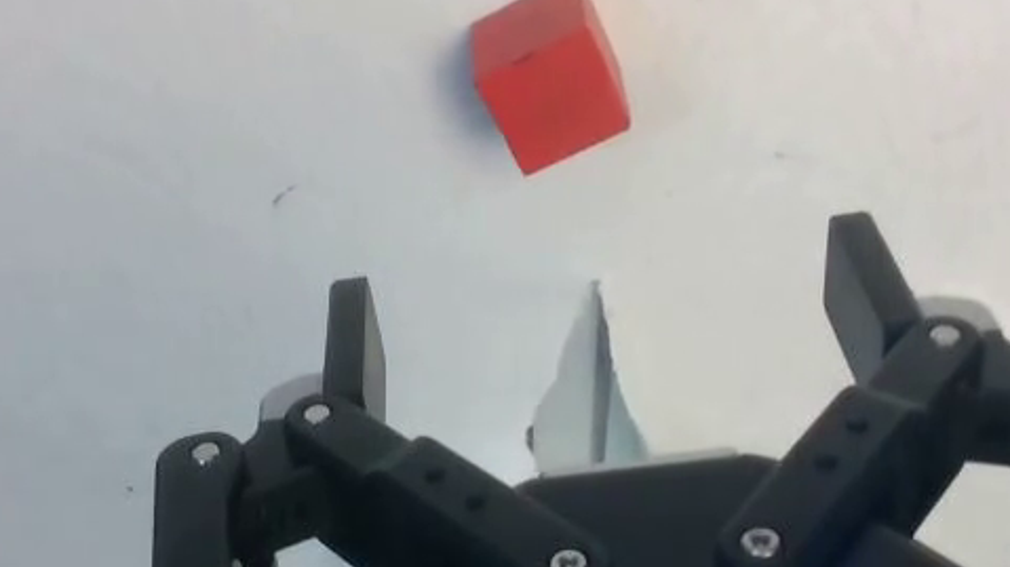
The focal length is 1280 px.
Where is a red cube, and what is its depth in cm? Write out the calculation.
Pixel: (549, 72)
Endpoints: (510, 2), (585, 151)
Size in the image = sqrt((585 - 510)^2 + (151 - 2)^2) = 167 px
Real size ≈ 6.9 cm
Distance = focal length * real size / size in the image = 1280 * 6.9 / 167 = 52.9 cm
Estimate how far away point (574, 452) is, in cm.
69.9
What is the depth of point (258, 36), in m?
0.546
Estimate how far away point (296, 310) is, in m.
0.641
